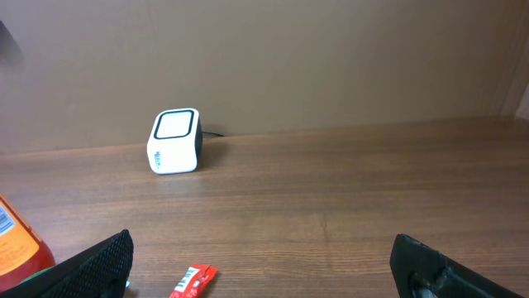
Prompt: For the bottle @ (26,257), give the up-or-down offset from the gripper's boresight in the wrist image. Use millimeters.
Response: down: 142 millimetres

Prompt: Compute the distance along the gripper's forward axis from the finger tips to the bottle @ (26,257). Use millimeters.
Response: approx. 127 millimetres

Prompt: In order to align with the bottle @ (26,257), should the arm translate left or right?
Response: left

